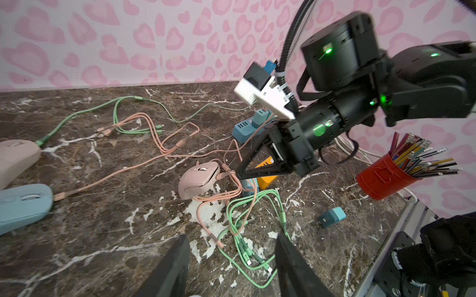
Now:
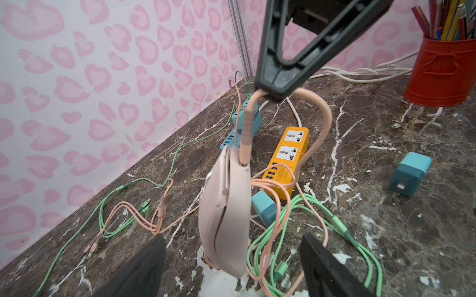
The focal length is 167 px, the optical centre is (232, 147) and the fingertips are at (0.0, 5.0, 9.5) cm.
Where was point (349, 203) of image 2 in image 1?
[294, 212]
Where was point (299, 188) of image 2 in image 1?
[272, 187]
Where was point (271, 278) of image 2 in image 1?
[234, 224]
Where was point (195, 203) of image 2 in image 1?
[199, 152]
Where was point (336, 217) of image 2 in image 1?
[284, 213]
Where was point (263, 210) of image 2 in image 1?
[246, 187]
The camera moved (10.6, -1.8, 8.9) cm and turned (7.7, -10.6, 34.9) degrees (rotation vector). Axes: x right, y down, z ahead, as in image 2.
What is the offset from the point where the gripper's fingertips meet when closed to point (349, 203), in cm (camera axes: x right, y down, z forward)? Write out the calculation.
In image 1: (294, 212)
Lens distortion: small, but non-square pixels can throw off triangulation
Depth by eye ≈ 25.6 cm
Right of the camera ≈ 17.9 cm
Down from the camera ≈ 8.1 cm
Offset = (right, down, depth) − fingertips = (17.9, 8.1, 25.6) − (0.0, 5.0, 9.5) = (17.9, 3.1, 16.1) cm
Between the fingers? no
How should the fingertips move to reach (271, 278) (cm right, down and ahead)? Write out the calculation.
In image 1: (234, 224)
Lens distortion: small, but non-square pixels can throw off triangulation
Depth by eye ≈ 21.2 cm
Right of the camera ≈ 5.0 cm
Down from the camera ≈ 15.7 cm
Offset = (right, down, depth) − fingertips = (5.0, 15.7, 21.2) − (0.0, 5.0, 9.5) = (5.0, 10.7, 11.7) cm
Between the fingers? no
